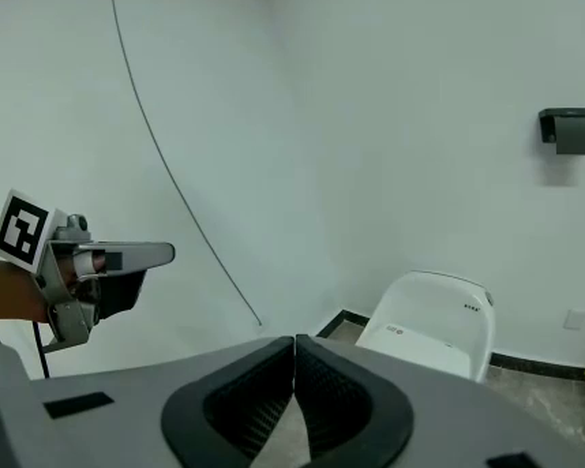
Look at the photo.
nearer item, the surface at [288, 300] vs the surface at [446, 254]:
the surface at [446, 254]
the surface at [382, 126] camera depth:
30.5 inches
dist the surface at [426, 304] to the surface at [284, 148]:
37.0 inches
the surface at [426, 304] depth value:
23.2 inches
